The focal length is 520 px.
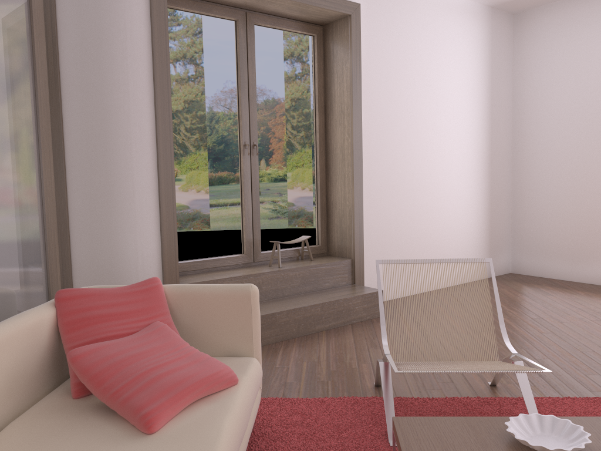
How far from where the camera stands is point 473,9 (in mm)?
5954

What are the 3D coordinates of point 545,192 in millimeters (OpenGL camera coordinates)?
(2952, 392, -6270)

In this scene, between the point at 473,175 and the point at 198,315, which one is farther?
the point at 473,175

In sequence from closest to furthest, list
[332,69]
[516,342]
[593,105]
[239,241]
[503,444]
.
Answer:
1. [503,444]
2. [516,342]
3. [239,241]
4. [332,69]
5. [593,105]

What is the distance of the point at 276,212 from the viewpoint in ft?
16.1

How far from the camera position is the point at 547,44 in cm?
613

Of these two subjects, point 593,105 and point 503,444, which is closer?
point 503,444

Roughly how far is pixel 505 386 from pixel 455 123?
353 centimetres

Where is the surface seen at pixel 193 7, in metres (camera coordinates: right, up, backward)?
(-0.87, 1.78, -4.27)

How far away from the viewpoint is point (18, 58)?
236 centimetres

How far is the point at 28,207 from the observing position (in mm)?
2418

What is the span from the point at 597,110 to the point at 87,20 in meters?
5.21

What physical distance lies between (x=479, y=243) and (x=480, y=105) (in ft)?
5.34

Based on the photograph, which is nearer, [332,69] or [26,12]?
[26,12]

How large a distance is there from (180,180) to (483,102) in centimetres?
382

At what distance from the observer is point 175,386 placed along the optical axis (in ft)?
6.01

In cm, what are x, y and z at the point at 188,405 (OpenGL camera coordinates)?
(-40, -64, -185)

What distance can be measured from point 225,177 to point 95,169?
1168 millimetres

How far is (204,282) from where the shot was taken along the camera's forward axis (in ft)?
13.3

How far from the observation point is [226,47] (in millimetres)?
4487

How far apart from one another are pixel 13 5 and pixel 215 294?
159 cm

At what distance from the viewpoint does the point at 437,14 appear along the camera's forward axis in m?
5.58

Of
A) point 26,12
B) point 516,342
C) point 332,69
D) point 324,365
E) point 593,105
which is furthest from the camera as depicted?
point 593,105
